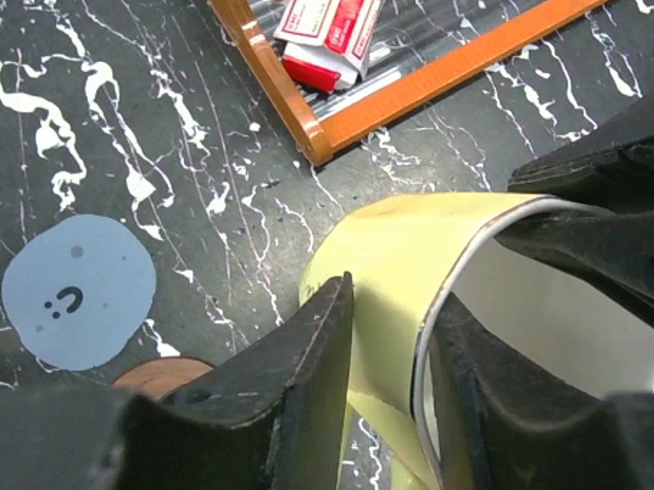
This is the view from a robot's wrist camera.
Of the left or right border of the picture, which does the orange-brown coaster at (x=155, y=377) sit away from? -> Right
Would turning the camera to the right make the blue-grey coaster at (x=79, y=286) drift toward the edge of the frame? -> Yes
